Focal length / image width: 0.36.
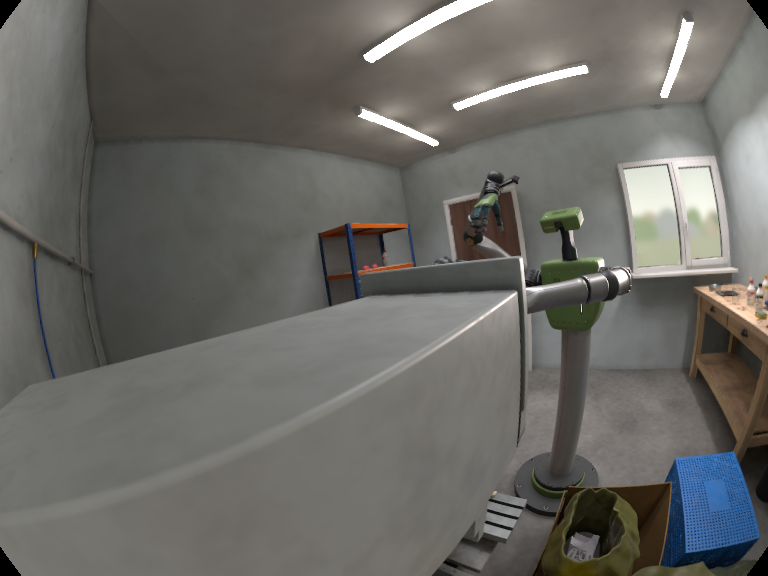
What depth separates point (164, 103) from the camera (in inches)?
43.94

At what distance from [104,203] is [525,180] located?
3799 millimetres

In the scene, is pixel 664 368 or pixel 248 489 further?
pixel 664 368

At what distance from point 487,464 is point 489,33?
1.940 meters

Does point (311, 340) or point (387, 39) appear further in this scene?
point (387, 39)

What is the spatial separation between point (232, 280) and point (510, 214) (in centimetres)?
273.4

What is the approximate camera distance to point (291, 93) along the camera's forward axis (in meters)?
1.529

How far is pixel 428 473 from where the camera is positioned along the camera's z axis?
18.9 centimetres

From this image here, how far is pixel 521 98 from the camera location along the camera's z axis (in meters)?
1.825

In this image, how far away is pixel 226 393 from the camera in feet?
0.481

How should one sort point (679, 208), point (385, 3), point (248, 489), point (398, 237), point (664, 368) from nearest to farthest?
point (248, 489) → point (385, 3) → point (679, 208) → point (664, 368) → point (398, 237)

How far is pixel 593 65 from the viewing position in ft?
3.792

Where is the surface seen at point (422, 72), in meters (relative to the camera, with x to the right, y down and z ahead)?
(0.264, -1.476, 1.502)

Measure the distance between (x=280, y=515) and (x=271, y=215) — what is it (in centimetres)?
247.5

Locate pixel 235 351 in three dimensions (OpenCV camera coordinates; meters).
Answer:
(-0.149, 0.064, 0.249)

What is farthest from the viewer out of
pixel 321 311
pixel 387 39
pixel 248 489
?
pixel 387 39

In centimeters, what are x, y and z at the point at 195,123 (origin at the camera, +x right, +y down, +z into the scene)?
(-140.5, -122.6, 149.0)

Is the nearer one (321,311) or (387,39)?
(321,311)

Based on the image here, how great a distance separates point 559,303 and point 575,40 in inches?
71.36

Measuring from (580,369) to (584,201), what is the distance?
2.051 meters

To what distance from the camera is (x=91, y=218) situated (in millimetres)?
1119

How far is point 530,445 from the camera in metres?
1.600

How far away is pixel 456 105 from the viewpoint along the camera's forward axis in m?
1.919
